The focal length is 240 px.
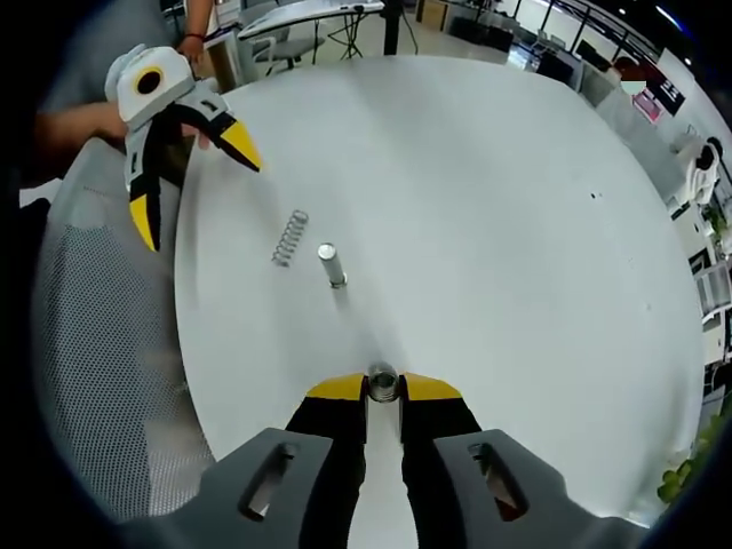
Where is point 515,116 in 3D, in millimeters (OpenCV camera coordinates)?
(265, -293, 332)

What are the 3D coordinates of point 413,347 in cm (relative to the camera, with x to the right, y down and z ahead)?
(3.0, 6.0, 18.3)

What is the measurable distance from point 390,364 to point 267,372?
100 millimetres

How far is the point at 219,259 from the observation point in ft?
0.676

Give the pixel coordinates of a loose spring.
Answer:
(292, 237)

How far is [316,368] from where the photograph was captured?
174mm

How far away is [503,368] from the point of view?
0.177m

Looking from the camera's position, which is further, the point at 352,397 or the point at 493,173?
the point at 493,173

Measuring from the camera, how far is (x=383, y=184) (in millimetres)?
242

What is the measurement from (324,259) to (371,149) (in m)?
0.184

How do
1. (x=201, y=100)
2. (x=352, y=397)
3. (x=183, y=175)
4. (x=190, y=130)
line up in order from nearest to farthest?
(x=352, y=397) → (x=201, y=100) → (x=190, y=130) → (x=183, y=175)

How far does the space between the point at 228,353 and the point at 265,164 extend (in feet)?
0.712

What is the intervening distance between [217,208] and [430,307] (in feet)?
0.816

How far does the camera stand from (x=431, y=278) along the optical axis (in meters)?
0.205

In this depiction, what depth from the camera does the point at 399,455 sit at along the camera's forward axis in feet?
0.489

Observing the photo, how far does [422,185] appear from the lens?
244 millimetres

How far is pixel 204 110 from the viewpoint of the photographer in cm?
13.6

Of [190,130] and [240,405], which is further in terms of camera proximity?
[190,130]
